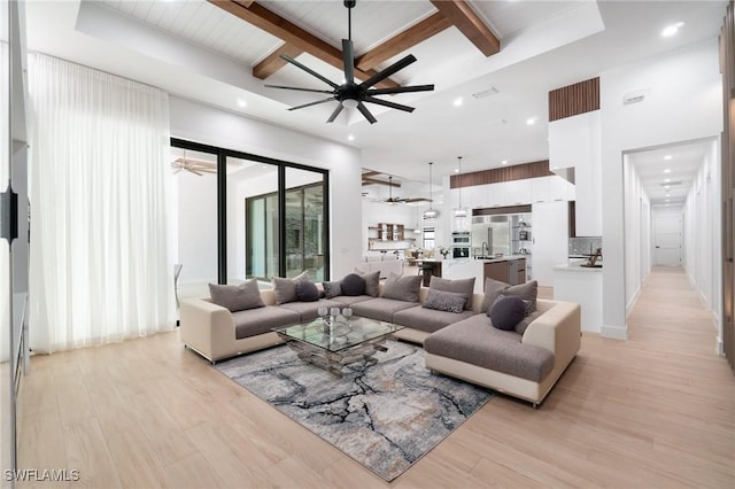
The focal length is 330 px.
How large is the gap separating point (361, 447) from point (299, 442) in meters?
0.41

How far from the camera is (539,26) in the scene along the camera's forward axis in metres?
3.69

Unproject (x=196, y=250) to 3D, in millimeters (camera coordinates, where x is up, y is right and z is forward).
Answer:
(-102, -2761, 5312)

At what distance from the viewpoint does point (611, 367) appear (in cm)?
327

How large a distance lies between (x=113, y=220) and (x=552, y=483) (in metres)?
5.16

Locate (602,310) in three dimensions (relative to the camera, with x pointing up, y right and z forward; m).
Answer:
(-0.88, 3.14, 4.38)

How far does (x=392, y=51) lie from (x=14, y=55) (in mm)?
3543

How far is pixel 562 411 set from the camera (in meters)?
2.47

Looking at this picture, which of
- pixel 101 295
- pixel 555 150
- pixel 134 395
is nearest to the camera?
pixel 134 395

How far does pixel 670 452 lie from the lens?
6.53 feet

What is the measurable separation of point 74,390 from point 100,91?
3533 mm

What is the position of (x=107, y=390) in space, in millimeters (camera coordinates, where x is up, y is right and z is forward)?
(-1275, -2265, 2857)

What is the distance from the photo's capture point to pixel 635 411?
96.7 inches

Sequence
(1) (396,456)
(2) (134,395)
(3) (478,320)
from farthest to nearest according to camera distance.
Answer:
(3) (478,320) > (2) (134,395) > (1) (396,456)

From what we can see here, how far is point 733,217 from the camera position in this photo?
113 inches

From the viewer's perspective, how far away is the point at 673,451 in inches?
78.7

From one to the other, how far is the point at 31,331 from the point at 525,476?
4.96m

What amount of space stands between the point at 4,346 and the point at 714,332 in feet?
22.1

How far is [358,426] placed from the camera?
2.28m

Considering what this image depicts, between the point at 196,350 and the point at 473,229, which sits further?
the point at 473,229

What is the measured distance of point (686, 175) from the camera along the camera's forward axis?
7.75m

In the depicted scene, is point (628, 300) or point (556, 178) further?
point (556, 178)

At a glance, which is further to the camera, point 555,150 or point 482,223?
point 482,223
